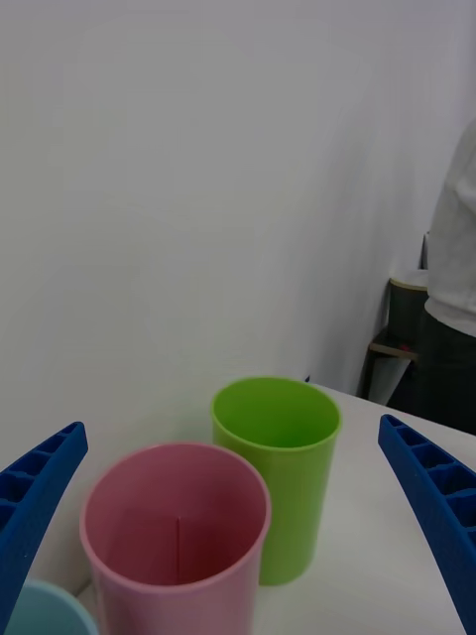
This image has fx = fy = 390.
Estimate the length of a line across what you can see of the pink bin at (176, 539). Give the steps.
Real span ≈ 14.3 cm
Edges: (81, 539), (264, 539)
Apparent span = 264 - 81 = 183 px
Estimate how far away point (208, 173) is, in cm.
54.7
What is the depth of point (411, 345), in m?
1.59
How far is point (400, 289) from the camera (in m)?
1.59
